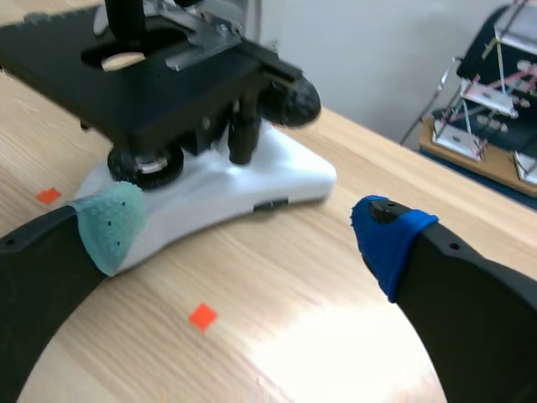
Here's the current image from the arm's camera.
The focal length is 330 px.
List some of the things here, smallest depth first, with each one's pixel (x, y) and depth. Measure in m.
1. orange square sticker: [202, 317], 0.293 m
2. orange square sticker: [48, 196], 0.347 m

